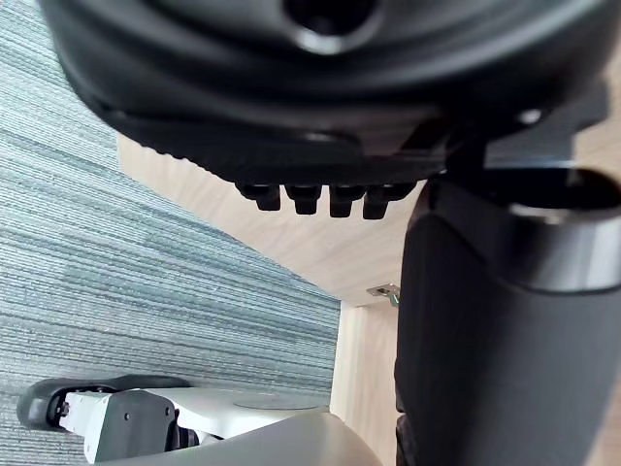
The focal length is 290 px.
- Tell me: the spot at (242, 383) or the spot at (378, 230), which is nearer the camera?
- The spot at (378, 230)
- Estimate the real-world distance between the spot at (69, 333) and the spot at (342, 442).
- 41.7 centimetres
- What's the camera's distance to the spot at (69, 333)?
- 37.2 centimetres
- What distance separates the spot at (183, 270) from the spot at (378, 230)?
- 32.5 centimetres
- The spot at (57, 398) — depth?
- 33.0 centimetres
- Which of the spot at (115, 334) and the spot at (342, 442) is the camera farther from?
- The spot at (115, 334)
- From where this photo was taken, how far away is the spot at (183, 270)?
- 45.5 centimetres
